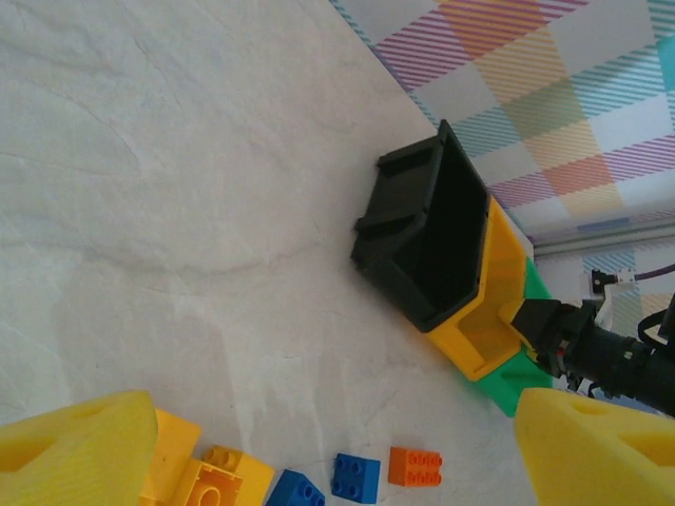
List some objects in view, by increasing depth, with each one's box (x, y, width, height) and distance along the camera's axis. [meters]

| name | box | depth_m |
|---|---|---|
| yellow toy brick | [140, 409, 60, 96] | 0.216 |
| yellow toy brick | [204, 446, 71, 60] | 0.248 |
| blue toy brick | [331, 453, 50, 51] | 0.323 |
| black plastic bin | [351, 120, 138, 212] | 0.353 |
| orange toy brick | [388, 447, 55, 40] | 0.383 |
| yellow plastic bin | [426, 198, 100, 183] | 0.502 |

